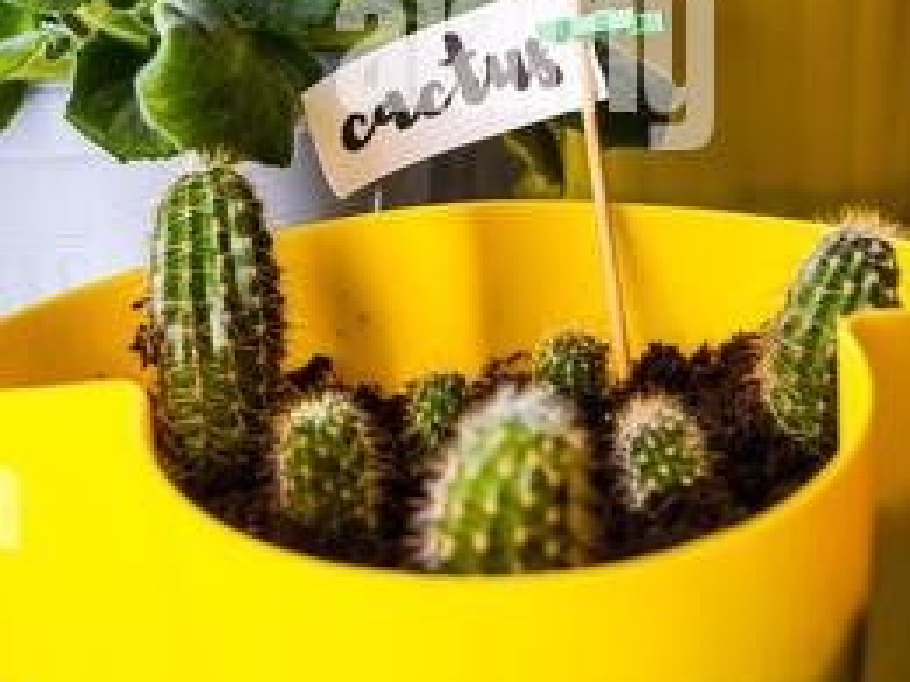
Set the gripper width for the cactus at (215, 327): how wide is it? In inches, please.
About 0.8 inches.
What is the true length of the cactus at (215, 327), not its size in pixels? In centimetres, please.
It's 5.0 centimetres long.
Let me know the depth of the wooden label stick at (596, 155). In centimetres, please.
That's 51.2 centimetres.
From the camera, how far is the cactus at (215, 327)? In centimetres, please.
Estimated at 49.8 centimetres.
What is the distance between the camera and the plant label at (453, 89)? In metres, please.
Roughly 0.531 metres.
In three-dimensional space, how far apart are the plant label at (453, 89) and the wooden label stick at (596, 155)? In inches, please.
About 1.3 inches apart.
